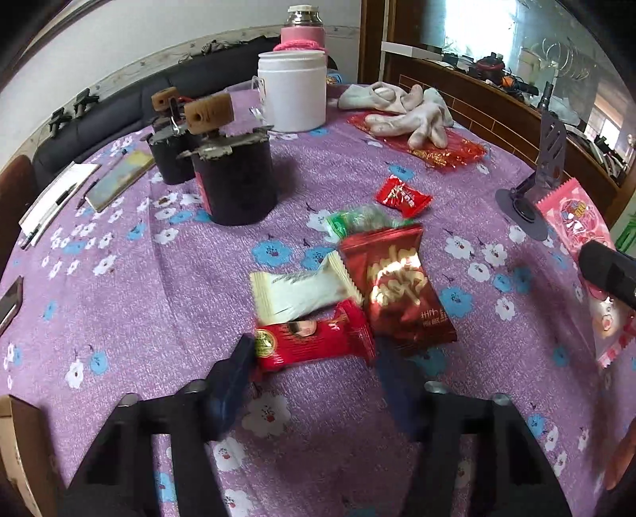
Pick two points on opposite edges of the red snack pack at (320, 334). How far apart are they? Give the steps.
Physical span: about 5.5 cm
Edges: (255, 338), (370, 331)
Span in pixels = sqrt((370 - 255)^2 + (338 - 331)^2) = 115 px
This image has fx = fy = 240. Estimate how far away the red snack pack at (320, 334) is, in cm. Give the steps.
Depth = focal length * physical span / span in pixels = 240 * 5.5 / 115 = 11.5 cm
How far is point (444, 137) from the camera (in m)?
0.24
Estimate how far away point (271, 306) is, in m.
0.12
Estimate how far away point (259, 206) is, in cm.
16.8
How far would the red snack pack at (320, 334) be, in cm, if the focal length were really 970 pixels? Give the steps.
Depth = focal length * physical span / span in pixels = 970 * 5.5 / 115 = 46.4 cm
